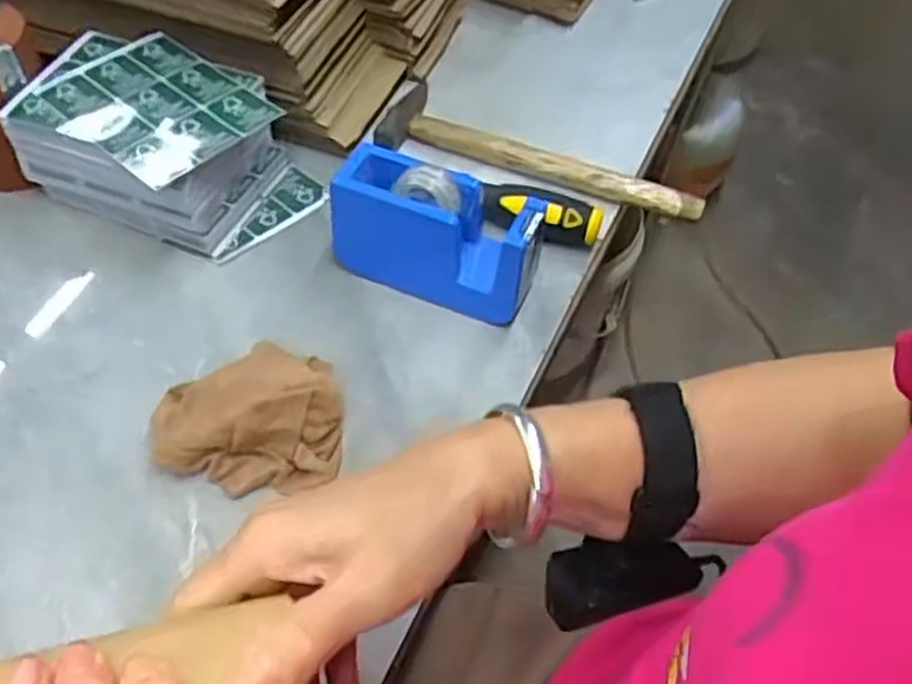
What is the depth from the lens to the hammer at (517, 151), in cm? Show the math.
Edge pixels: (381, 120), (703, 199)
True span across the view ≈ 25.2 cm
Apparent span = √((703 − 381)² + (199 − 120)²) = 332 px
Focal length ≈ 810 px
Distance = focal length × true span / apparent span = 810 × 25.2 / 332 = 61.5 cm
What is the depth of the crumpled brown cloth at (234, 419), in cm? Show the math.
Edge pixels: (149, 422), (344, 422)
True span across the view ≈ 11.0 cm
Apparent span = 344 − 149 = 195 px
Distance = focal length × true span / apparent span = 810 × 11.0 / 195 = 45.7 cm
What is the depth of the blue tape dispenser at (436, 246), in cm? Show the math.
Edge pixels: (329, 195), (536, 268)
True span across the view ≈ 14.1 cm
Apparent span = √((536 − 329)² + (268 − 195)²) = 219 px
Distance = focal length × true span / apparent span = 810 × 14.1 / 219 = 52.2 cm
